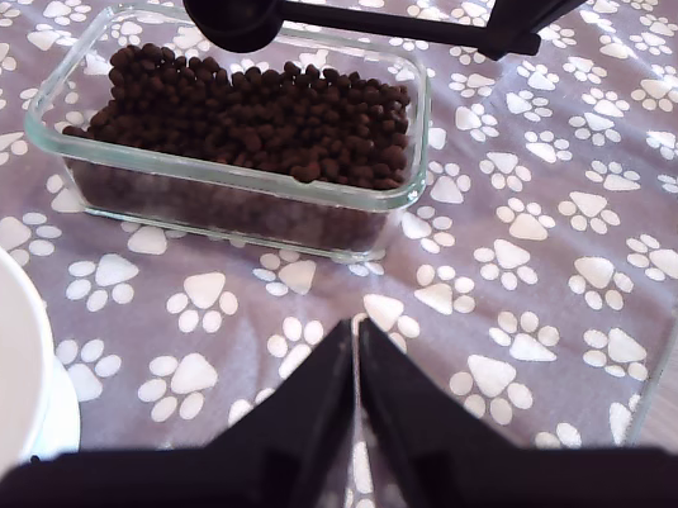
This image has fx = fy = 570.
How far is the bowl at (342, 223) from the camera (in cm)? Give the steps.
Physical size ≈ 18.3 cm
Opposite edges: (38, 92), (424, 164)
Apparent size = √((424 − 38)² + (164 − 92)²) = 393 px
Depth = focal length × physical size / apparent size = 570 × 18.3 / 393 = 26.5 cm
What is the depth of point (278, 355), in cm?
26.2
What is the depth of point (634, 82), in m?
0.433
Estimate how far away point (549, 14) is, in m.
0.255
